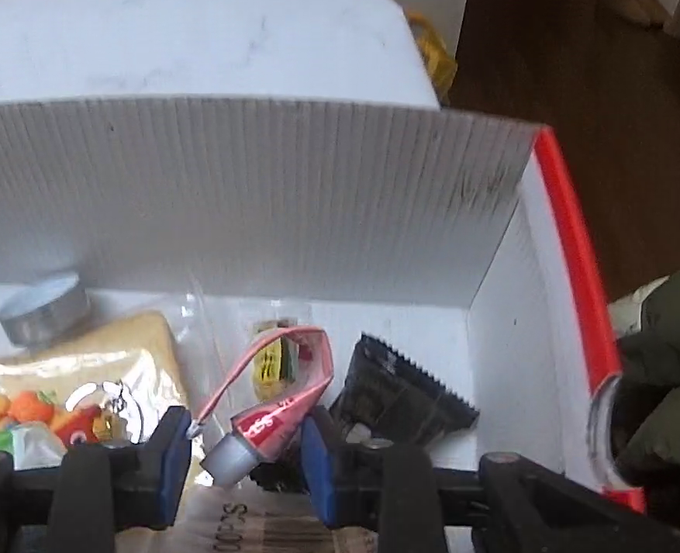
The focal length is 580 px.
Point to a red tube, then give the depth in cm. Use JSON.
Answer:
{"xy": [273, 420], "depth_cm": 13.4}

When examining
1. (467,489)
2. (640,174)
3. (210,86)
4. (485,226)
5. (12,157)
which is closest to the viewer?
(467,489)

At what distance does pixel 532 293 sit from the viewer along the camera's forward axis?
0.18 meters

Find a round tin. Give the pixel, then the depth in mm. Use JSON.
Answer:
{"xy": [44, 309], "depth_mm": 208}

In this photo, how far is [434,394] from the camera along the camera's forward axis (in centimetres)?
21.7

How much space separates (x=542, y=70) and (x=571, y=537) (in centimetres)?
190.1

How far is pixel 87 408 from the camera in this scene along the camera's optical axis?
7.15 inches

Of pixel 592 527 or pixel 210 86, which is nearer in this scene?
pixel 592 527

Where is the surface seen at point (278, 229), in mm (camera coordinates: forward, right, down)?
(218, -23, -18)

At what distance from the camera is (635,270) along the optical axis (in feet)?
4.16

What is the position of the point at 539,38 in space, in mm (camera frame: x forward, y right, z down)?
(1838, 727, -828)

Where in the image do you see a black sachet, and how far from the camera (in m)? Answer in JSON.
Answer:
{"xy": [405, 398], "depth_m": 0.211}

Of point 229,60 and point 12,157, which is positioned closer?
point 12,157

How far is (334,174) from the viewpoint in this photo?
196mm

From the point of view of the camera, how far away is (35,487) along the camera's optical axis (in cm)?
7.9

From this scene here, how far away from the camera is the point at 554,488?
0.274ft

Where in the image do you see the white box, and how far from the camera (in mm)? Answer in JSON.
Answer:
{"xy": [176, 188], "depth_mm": 199}

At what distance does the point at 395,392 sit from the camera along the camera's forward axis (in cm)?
21.2

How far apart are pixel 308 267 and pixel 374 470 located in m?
0.14

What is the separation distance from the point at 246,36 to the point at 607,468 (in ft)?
1.17

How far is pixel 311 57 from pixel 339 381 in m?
0.23
